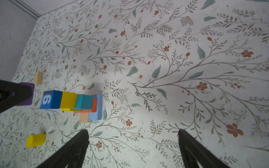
[INFO] dist the blue cube at pixel column 51, row 99 to the point at column 106, row 58: 16.6 cm
[INFO] estimated 3D distance, the point at column 31, row 106 to the point at column 23, row 76: 18.9 cm
[INFO] which nearer the blue cube at pixel column 51, row 99 vs the point at column 138, row 27: The blue cube at pixel column 51, row 99
[INFO] the point at column 199, row 123 distance from viewpoint: 16.5 cm
[INFO] depth reading for the point at column 216, row 42: 18.8 cm
[INFO] proximity winner the point at column 127, row 39 vs the point at column 31, row 106: The point at column 127, row 39
[INFO] the point at column 106, row 58 z distance from camera: 28.2 cm
